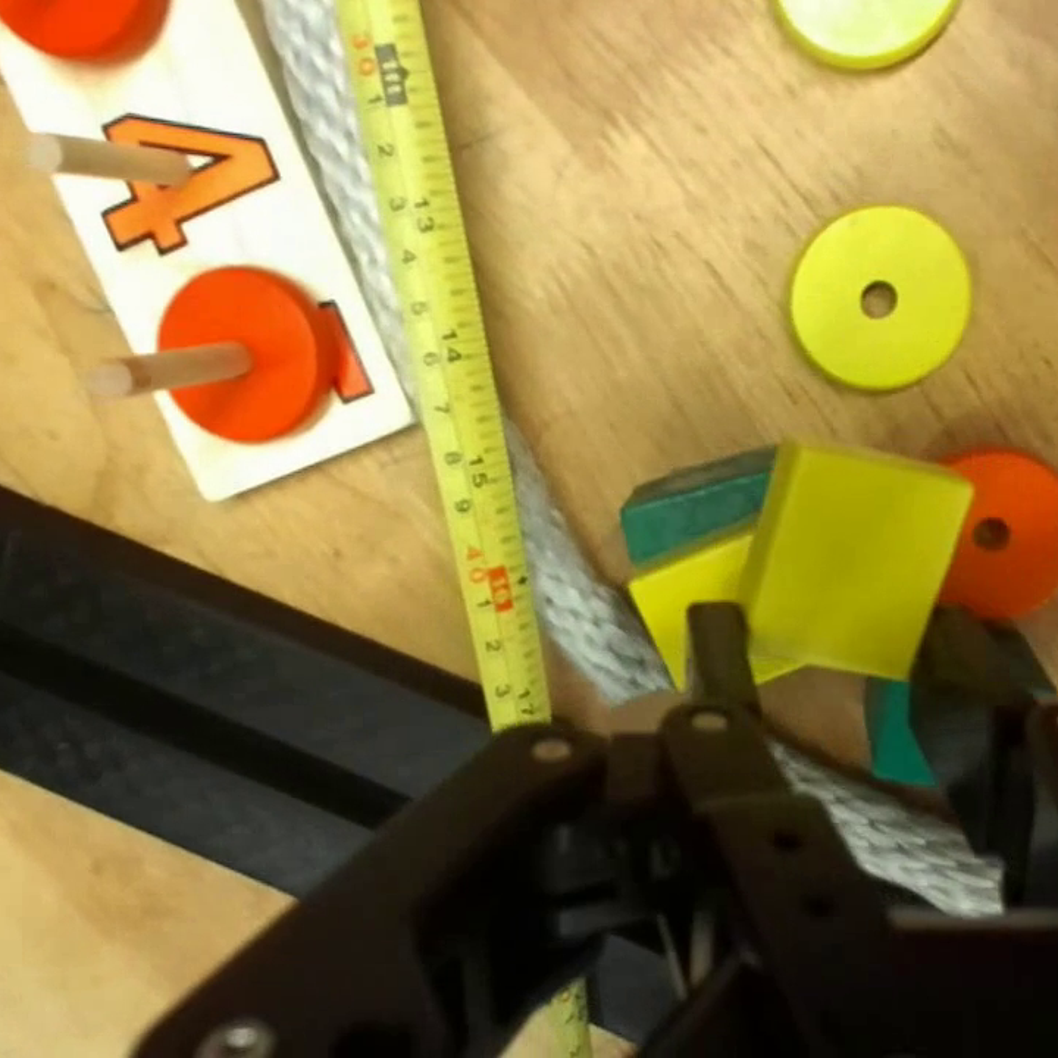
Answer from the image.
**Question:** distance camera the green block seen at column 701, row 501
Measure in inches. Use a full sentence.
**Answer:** In this image, the depth of the green block seen at column 701, row 501 is roughly 8 in.

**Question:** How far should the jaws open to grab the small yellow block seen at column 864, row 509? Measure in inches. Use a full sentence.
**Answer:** The small yellow block seen at column 864, row 509 is roughly 1 in across.

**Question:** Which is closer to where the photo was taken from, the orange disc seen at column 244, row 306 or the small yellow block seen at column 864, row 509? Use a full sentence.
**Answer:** Of the two, the orange disc seen at column 244, row 306 and the small yellow block seen at column 864, row 509, the one nearest the camera is the small yellow block.

